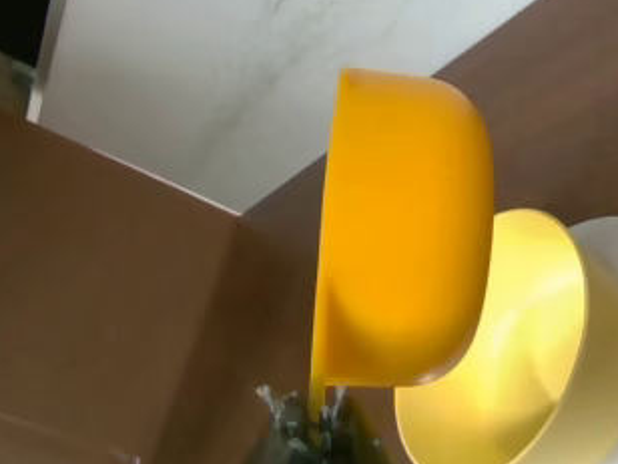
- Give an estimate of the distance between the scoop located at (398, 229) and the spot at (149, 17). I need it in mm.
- 688 mm
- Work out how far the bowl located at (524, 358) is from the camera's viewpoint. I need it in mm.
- 312 mm
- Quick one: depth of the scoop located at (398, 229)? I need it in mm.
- 94 mm
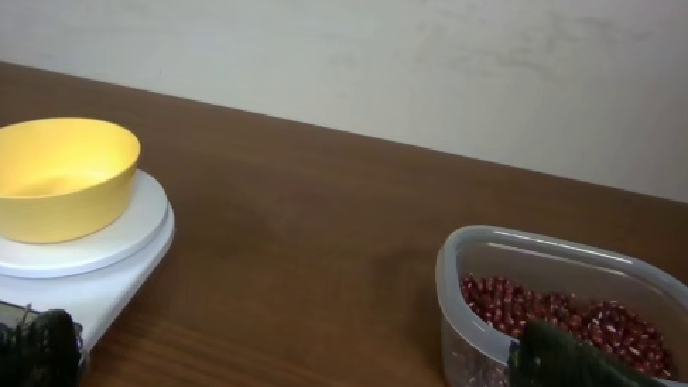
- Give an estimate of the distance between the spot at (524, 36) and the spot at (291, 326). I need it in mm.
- 429 mm
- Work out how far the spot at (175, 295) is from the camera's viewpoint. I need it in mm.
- 328 mm
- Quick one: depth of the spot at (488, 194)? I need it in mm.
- 545 mm
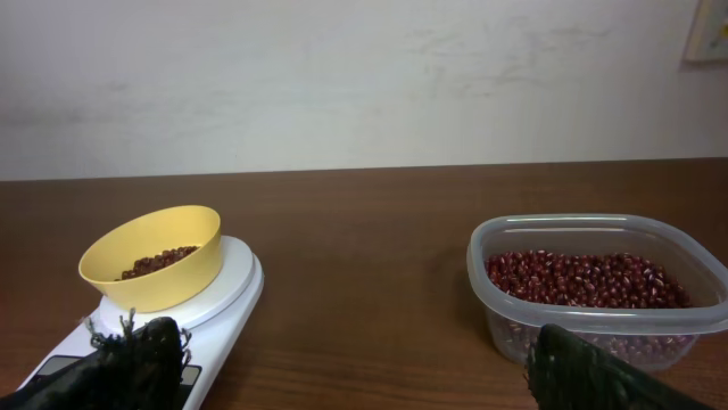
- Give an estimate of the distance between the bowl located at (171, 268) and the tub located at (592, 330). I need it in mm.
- 299 mm
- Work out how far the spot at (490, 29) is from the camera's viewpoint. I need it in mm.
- 505 mm
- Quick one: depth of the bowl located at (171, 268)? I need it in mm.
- 292 mm
